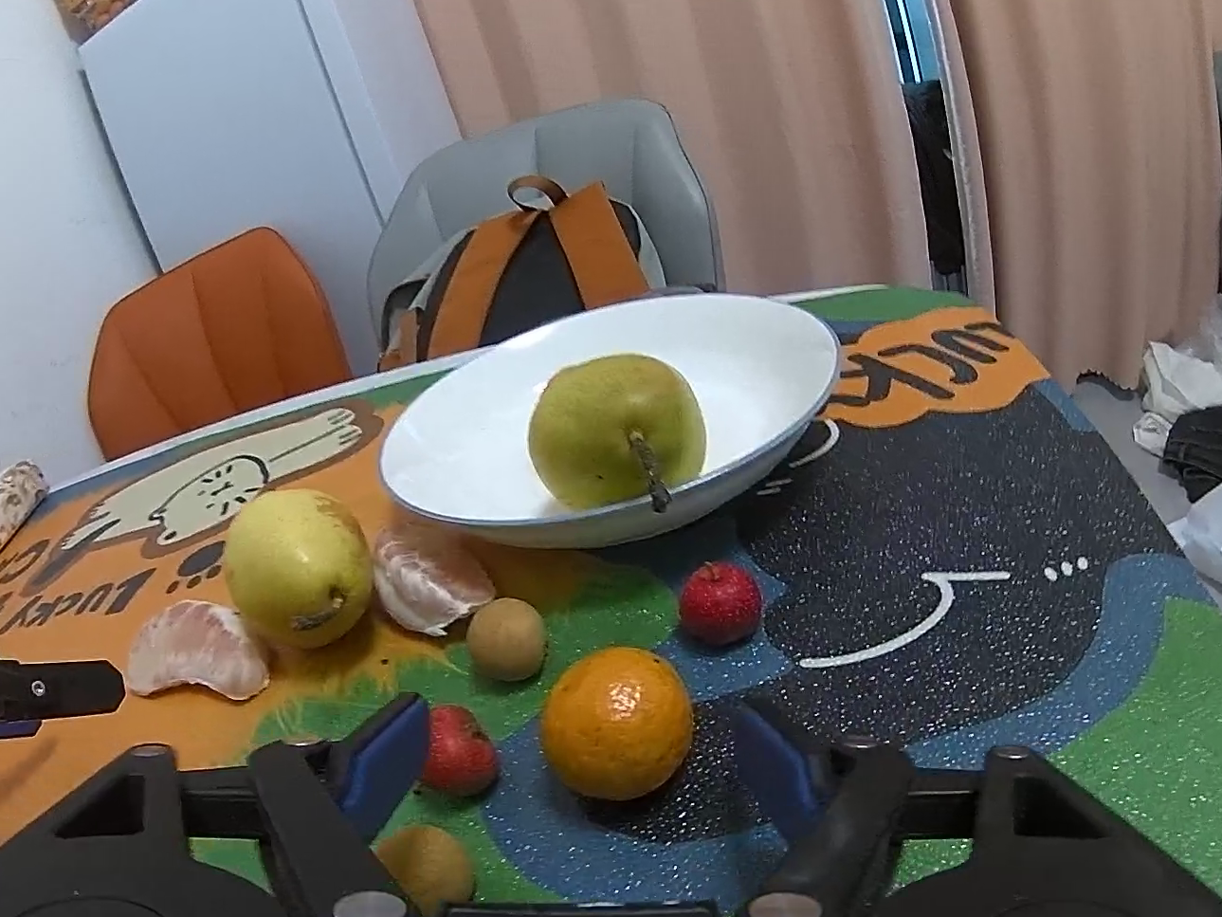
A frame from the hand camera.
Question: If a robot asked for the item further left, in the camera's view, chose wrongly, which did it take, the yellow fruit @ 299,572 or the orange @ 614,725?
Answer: the orange

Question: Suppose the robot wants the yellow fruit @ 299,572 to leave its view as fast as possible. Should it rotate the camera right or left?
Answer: right

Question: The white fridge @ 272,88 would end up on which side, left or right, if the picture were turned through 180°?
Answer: right

